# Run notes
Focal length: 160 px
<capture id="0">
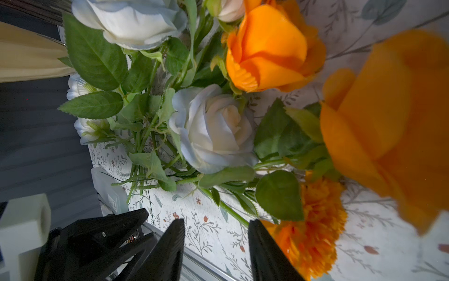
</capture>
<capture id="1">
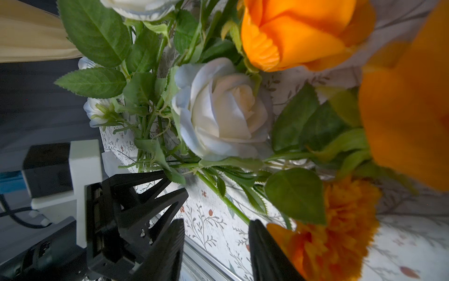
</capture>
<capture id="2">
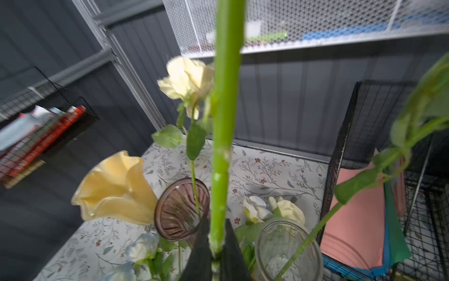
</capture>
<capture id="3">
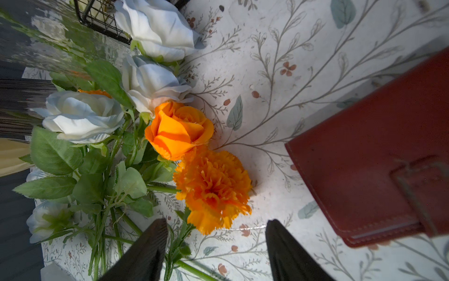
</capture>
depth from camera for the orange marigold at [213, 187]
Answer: ~129mm
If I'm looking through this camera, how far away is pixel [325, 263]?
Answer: ~129mm
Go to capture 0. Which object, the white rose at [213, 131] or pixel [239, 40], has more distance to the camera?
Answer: the white rose at [213, 131]
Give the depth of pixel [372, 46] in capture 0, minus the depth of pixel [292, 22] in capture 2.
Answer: -125mm
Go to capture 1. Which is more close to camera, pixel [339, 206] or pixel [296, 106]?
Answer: pixel [339, 206]
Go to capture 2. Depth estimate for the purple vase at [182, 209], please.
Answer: ~289mm
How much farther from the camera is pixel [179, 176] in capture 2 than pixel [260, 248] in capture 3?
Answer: 424mm
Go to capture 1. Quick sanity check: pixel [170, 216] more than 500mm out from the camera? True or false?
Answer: false
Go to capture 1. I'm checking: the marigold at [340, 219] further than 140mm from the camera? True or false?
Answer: false
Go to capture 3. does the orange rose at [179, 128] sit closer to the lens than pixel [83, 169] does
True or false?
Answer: true
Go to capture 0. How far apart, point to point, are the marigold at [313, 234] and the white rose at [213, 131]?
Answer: ~91mm
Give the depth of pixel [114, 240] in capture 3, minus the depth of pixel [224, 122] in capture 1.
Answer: 197mm
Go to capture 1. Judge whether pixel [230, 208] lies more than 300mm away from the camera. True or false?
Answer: false
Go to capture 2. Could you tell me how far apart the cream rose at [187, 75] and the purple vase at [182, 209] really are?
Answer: ~217mm
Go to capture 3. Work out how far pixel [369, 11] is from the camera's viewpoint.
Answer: ~111mm
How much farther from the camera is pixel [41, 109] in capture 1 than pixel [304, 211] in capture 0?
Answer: 433mm
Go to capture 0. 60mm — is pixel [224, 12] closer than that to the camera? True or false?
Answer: false
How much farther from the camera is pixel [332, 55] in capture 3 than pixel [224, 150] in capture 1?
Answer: 26mm
